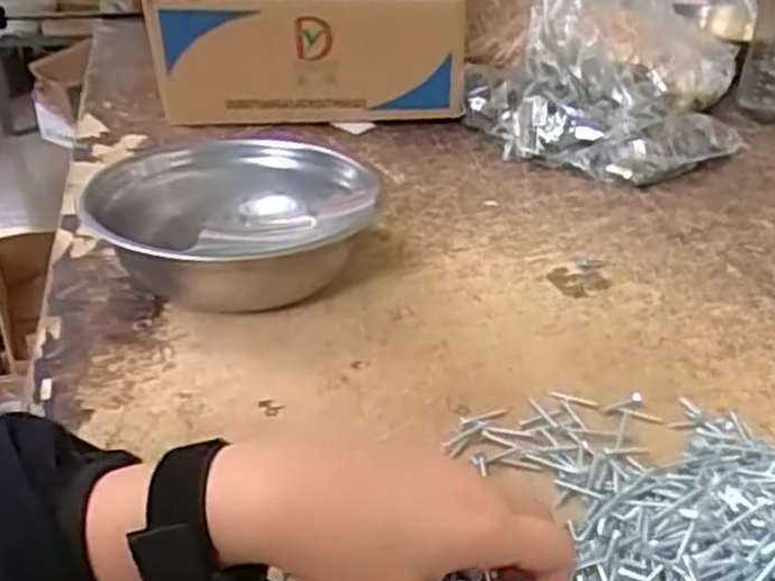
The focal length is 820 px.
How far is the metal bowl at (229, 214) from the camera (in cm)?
58.2
